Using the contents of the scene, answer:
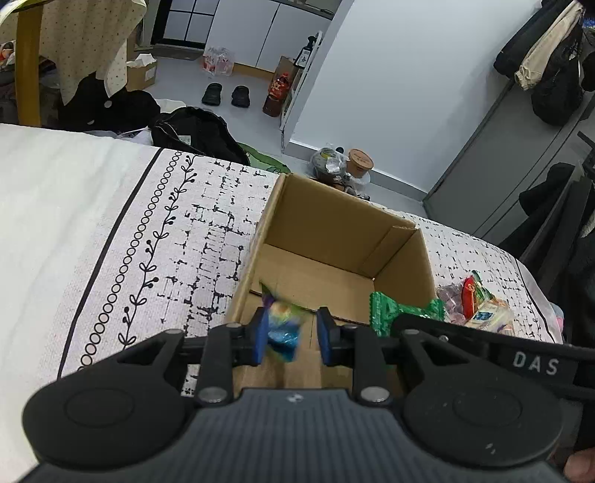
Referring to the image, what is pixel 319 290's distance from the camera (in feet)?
0.977

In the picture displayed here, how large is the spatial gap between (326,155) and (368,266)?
1018 mm

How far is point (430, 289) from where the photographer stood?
221 millimetres

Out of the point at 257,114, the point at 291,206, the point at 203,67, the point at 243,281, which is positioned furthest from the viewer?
the point at 203,67

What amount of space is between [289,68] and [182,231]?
5.407 ft

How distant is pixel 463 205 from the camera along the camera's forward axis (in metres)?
1.287

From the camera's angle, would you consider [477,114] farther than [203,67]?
No

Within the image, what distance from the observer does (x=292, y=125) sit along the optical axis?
1.311m

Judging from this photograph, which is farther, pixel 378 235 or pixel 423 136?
pixel 423 136

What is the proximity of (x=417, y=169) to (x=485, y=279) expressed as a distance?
1.198m

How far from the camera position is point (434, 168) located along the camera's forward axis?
1.436m

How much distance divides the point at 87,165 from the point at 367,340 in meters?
0.391

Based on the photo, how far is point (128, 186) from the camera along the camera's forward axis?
295 millimetres

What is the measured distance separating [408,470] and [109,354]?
0.226 metres

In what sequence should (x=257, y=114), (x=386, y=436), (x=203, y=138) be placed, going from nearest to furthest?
(x=386, y=436)
(x=203, y=138)
(x=257, y=114)

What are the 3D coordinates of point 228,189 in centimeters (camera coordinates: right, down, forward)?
(-8.7, -7.6, 35.3)

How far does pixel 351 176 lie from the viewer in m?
1.304

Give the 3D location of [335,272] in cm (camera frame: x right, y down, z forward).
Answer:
(4.9, 2.9, 32.3)

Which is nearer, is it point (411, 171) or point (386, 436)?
point (386, 436)

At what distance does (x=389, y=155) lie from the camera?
1.394 m

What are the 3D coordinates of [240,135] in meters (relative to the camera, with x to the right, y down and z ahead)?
(-0.281, -0.587, 1.344)

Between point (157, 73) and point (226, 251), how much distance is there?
2068mm

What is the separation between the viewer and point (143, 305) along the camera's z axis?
21.8cm
